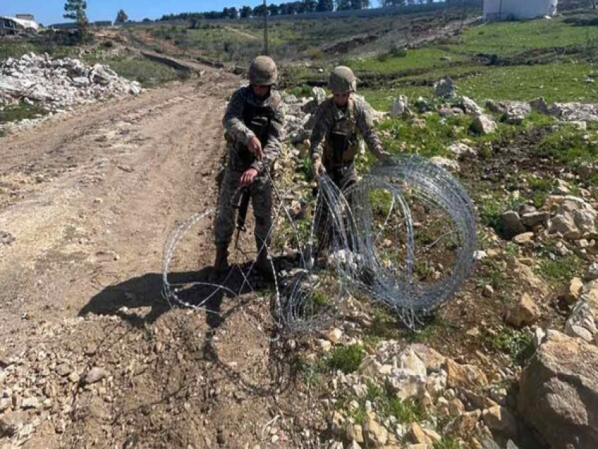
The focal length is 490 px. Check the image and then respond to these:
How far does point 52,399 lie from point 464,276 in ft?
13.2

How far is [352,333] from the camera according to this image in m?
4.96

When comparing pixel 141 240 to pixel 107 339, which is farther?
pixel 141 240

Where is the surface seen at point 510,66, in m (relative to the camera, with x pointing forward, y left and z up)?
(30.73, -13.33, 9.96)

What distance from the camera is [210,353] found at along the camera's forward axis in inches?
184

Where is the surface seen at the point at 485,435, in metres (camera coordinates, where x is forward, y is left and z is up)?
(3.77, -1.44, -1.63)

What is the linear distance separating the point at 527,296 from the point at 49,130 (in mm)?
14239

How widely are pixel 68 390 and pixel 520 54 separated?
39439 millimetres

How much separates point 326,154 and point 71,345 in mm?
3476

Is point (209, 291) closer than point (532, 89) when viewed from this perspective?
Yes

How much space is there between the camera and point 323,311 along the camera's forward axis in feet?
16.9

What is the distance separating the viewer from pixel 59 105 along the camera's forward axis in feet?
58.7

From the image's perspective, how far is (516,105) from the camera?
536 inches

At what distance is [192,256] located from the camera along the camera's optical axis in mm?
6477

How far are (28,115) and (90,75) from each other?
6934mm

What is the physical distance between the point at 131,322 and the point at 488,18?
3257 inches

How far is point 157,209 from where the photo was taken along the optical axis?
824 cm

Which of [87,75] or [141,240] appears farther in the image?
[87,75]

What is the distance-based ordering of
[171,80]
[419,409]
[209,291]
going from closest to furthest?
[419,409] < [209,291] < [171,80]

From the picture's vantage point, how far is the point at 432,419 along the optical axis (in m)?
3.93

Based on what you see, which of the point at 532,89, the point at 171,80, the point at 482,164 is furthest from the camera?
the point at 171,80

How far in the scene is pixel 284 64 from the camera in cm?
3869

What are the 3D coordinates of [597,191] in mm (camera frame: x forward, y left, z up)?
(8133, -4984, 558)
